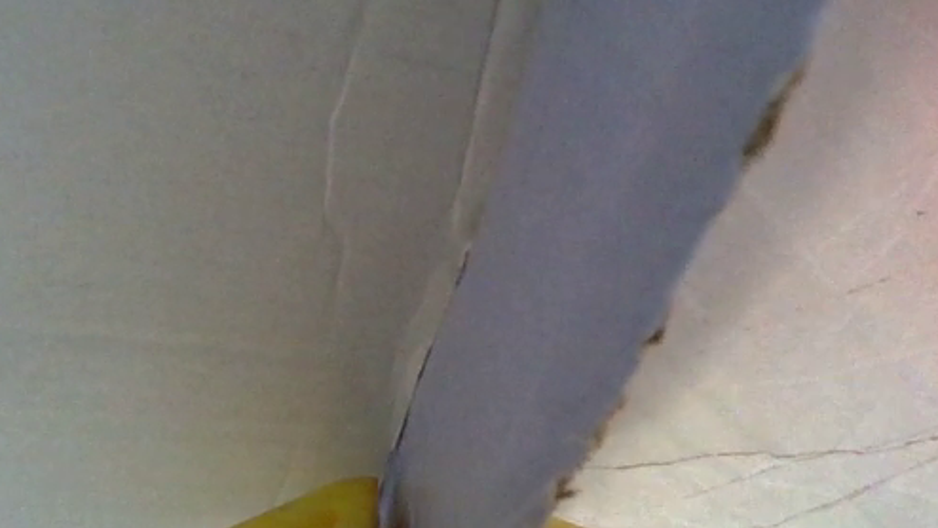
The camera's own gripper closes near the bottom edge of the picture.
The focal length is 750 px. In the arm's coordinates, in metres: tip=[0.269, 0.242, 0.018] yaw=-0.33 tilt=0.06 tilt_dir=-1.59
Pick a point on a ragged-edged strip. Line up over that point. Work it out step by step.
Ragged-edged strip: at (637, 107)
Spot straight below the gripper: (409, 479)
Offset right in the image ≈ 0.016 m
Offset up in the image ≈ 0.058 m
Image right, in the arm's axes = (cos(yaw), sin(yaw)) = (cos(-0.33), sin(-0.33)) = (0.946, -0.324)
Image up, in the arm's axes = (-sin(yaw), cos(yaw)) = (0.324, 0.946)
Move = offset right × image right + offset up × image up = 0.016 × (0.946, -0.324) + 0.058 × (0.324, 0.946) = (0.034, 0.050) m
Target = tip + move = (0.269, 0.242) + (0.034, 0.050) = (0.303, 0.292) m
Length of the move = √(0.034² + 0.050²) = 0.060 m
Lined up before moving (within 0.02 m)? 0.060 ≥ 0.02, so no
